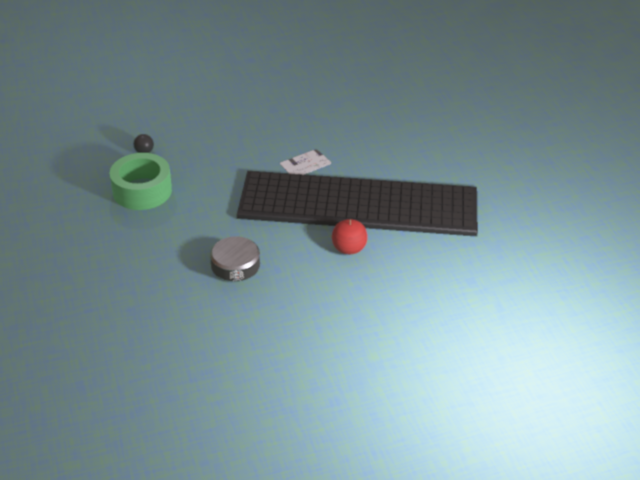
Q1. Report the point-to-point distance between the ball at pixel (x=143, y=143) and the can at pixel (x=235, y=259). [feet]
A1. 1.3 ft

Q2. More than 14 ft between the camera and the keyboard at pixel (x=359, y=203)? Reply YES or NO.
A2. NO

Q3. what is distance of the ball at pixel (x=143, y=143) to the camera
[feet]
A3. 6.8 ft

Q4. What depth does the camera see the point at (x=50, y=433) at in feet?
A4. 5.2 ft

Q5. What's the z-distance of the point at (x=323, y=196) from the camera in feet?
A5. 6.5 ft

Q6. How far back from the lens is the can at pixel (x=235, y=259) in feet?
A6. 5.9 ft

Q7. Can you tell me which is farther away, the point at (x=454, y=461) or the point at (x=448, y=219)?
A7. The point at (x=448, y=219)

